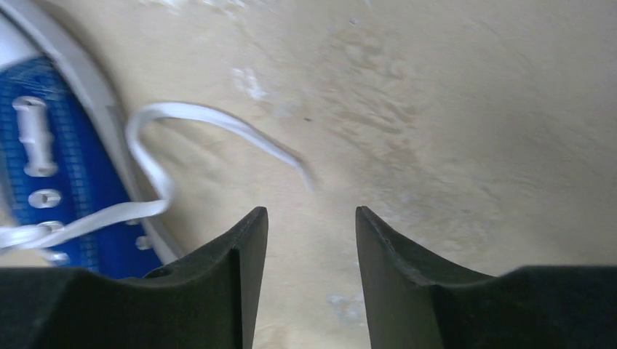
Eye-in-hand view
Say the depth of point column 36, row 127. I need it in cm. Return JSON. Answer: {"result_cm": 16.2}
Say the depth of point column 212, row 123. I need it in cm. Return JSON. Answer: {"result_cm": 20.5}
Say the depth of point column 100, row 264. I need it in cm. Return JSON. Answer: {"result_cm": 17.8}
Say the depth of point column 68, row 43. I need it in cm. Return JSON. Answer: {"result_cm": 18.2}
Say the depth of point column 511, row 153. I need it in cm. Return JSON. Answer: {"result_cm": 19.7}
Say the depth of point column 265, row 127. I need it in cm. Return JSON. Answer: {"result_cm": 20.4}
